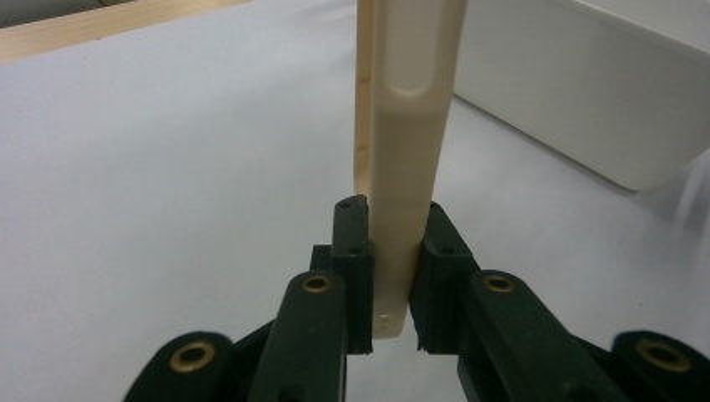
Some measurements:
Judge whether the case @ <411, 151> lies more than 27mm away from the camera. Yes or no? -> yes
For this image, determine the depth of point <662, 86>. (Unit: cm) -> about 21cm
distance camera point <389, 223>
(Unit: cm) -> about 8cm
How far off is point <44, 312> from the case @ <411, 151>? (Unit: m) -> about 0.18m
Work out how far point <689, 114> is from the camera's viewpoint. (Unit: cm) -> about 21cm
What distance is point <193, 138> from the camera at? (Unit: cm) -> about 24cm
